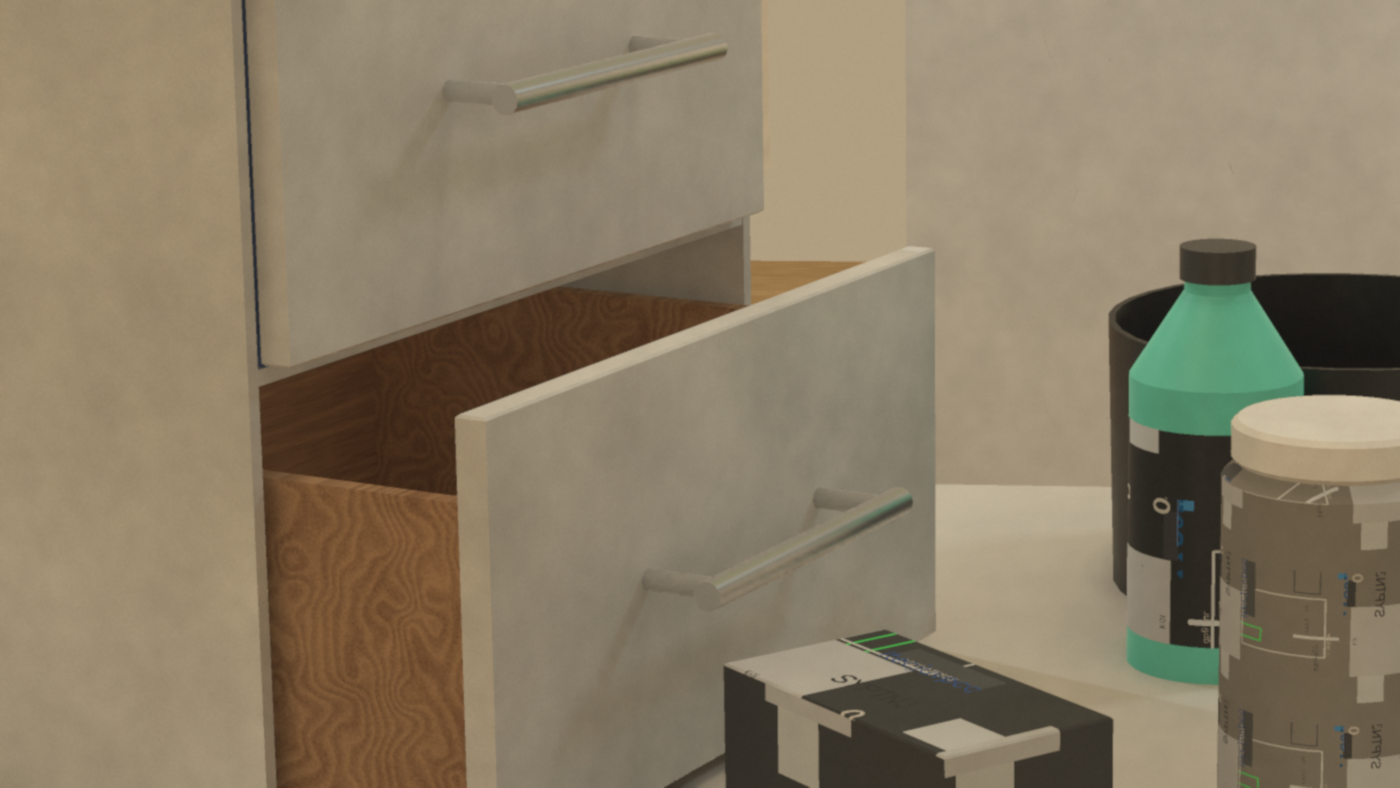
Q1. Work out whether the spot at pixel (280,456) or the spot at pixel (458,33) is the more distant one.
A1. The spot at pixel (280,456)

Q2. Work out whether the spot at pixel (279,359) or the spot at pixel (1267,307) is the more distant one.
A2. The spot at pixel (1267,307)

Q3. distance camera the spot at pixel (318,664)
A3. 127 cm

